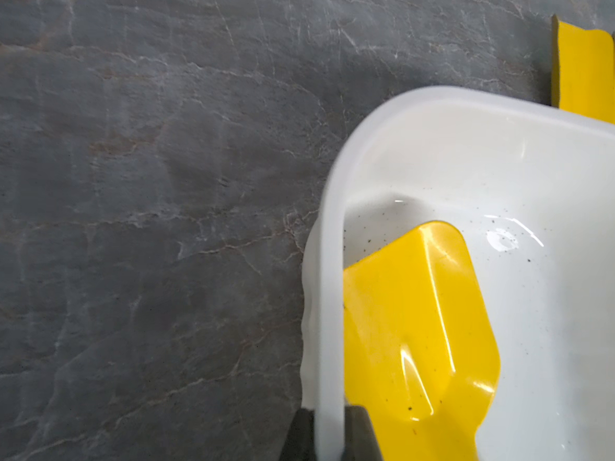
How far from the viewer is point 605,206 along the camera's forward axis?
0.512 ft

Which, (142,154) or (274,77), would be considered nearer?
(142,154)

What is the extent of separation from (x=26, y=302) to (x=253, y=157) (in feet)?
0.303

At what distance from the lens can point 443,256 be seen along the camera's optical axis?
147 millimetres

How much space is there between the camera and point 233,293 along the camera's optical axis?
0.460 feet

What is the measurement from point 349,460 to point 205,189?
4.17 inches

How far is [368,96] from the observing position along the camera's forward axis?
18.6cm

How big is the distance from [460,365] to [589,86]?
0.228 m

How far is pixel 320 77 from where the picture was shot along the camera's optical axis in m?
0.176

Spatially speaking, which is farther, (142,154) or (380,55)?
(380,55)

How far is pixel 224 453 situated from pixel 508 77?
0.270 meters

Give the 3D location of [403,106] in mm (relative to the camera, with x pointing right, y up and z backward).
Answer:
(29, 35, -105)

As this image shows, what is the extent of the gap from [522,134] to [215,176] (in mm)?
122

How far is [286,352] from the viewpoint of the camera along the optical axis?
5.62 inches

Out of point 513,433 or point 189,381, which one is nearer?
point 189,381

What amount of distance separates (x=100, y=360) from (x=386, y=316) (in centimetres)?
10.3

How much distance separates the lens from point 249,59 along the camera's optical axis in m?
0.163

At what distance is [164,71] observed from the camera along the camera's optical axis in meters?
0.147

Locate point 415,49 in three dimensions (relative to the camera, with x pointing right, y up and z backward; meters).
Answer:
(0.065, 0.101, -0.208)

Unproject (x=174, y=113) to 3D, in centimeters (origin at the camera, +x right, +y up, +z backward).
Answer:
(-5.3, 4.5, -14.6)

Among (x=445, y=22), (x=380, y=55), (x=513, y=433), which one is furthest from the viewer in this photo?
(x=445, y=22)

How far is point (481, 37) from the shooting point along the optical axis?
237 mm

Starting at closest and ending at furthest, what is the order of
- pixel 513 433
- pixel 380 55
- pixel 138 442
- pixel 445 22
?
pixel 138 442 → pixel 513 433 → pixel 380 55 → pixel 445 22
